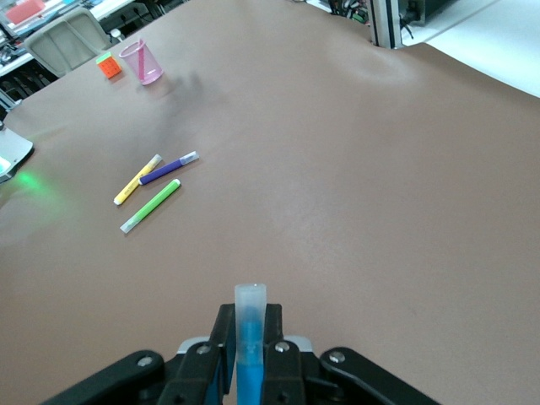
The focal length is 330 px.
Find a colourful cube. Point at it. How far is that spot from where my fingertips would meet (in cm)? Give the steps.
Where the fingertips would meet: pixel (250, 322), depth ~ 16.4 cm
Colourful cube: pixel (107, 64), depth ~ 116.8 cm
Forward = object depth - fingertip depth = 116.8 - 16.4 = 100.4 cm
Right of the fingertips ~ -58.3 cm
Down from the fingertips ~ -56.3 cm
Distance = sqrt(forward**2 + right**2 + down**2) = sqrt(100.4**2 + (-58.3)**2 + (-56.3)**2) = 129.0 cm
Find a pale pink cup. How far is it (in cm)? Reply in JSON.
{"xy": [143, 61], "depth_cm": 96.0}
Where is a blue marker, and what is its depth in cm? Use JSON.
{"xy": [249, 338], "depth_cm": 14.2}
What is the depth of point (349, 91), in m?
0.590
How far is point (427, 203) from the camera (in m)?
0.394
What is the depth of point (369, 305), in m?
0.344
